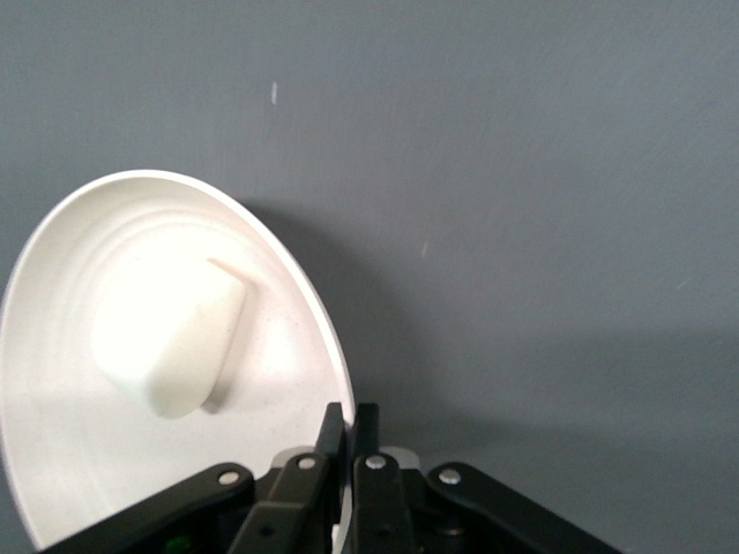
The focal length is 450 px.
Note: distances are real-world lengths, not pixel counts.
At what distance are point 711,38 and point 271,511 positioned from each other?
0.233 metres

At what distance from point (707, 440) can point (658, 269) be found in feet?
0.249

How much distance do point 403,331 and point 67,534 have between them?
6.92 inches

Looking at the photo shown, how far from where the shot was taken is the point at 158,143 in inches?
8.66

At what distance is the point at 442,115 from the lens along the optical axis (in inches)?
7.81

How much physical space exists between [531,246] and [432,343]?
6.2 cm

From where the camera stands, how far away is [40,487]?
0.200m

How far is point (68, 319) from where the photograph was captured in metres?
0.211

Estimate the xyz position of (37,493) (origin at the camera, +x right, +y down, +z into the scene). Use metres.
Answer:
(-0.150, 0.096, 0.199)

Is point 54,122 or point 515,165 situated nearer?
point 515,165

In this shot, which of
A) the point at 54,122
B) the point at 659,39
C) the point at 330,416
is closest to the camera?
the point at 330,416

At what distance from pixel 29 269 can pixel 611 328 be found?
0.836ft

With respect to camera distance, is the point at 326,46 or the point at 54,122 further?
the point at 54,122

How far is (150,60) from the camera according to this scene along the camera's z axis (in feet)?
0.717

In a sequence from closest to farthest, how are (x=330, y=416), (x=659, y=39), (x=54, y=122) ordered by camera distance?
(x=330, y=416)
(x=659, y=39)
(x=54, y=122)

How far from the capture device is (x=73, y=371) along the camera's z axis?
21.2 centimetres

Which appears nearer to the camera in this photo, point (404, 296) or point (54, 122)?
point (404, 296)

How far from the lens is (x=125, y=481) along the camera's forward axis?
0.210 meters

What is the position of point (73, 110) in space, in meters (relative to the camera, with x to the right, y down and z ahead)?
(-0.153, -0.086, 0.227)

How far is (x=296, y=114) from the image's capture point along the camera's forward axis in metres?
0.209

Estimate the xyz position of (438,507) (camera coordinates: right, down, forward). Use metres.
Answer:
(0.016, 0.055, 0.107)

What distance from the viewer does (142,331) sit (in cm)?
18.8

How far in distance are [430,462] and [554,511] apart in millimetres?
59
